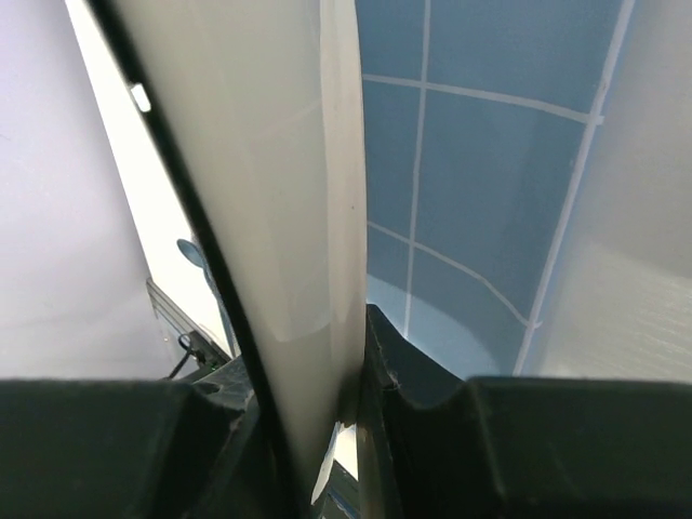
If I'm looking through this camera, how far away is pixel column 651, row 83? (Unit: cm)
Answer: 13.2 centimeters
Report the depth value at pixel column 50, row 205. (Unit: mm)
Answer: 646 millimeters
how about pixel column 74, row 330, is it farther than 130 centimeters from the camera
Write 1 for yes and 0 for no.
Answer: 0
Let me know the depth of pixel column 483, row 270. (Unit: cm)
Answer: 20.7 centimeters
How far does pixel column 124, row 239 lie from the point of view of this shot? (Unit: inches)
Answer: 29.1 inches
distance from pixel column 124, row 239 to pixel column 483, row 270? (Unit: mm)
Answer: 697 millimeters
